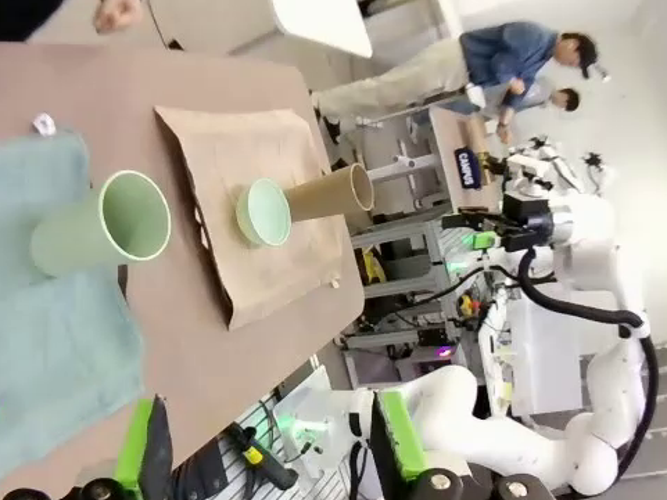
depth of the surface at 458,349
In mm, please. About 2905 mm
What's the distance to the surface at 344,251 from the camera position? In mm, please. About 1151 mm
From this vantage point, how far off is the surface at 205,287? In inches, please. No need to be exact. About 29 in
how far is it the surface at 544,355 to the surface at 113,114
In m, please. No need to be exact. About 2.45 m
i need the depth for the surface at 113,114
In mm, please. About 633 mm
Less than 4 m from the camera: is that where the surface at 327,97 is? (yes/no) Yes
